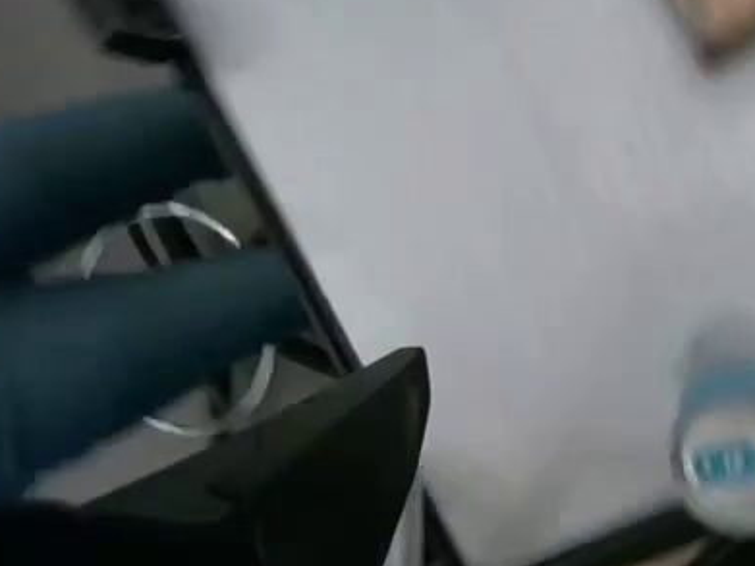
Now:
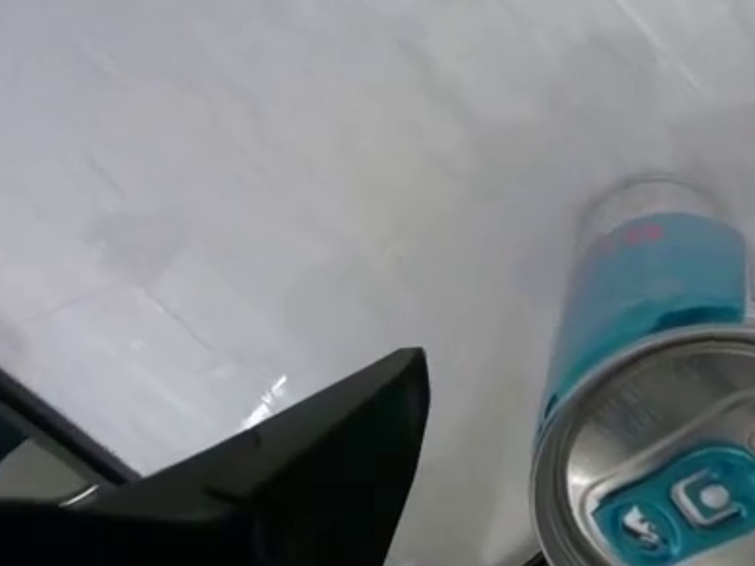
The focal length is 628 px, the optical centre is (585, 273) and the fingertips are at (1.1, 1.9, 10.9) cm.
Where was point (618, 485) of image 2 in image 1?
[704, 448]
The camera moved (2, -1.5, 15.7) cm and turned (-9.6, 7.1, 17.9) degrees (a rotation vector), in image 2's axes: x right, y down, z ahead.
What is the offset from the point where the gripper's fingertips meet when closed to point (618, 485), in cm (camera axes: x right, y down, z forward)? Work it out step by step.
In image 1: (704, 448)
Lens distortion: small
Corrected for the turn = (704, 448) rotated by (9.6, -7.1, -17.9) degrees = (653, 307)
Parallax in y = 307 - 485 = -178 px
Pixels from centre = 307 - 273 = 34 px
Depth = (focal length * move down - pixels from centre * move ahead) / parallax = (628 * (-1.5) - 34 * 15.7) / (-178) = (-942 - 533.8) / (-178) = -1475.8 / (-178) = 8.3 cm
Right of the camera = (x - centre x) * depth / focal length = (618 - 585) * 8.3 / 628 = 0.4 cm
Down from the camera = (y - centre y) * depth / focal length = (485 - 273) * 8.3 / 628 = 2.8 cm
Offset = (right, down, depth) - fingertips = (0.4, 2.8, 8.3) - (1.1, 1.9, 10.9) = (-0.7, 0.9, -2.6) cm
Is that point where the fingertips would close? maybe
